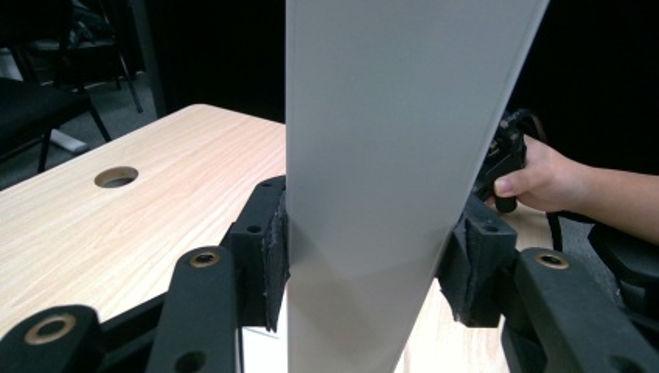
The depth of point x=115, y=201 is 386 mm.
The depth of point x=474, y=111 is 66 mm.
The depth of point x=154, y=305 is 68 mm.
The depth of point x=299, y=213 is 86 mm.
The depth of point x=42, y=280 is 292 mm.
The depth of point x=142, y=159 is 462 mm.
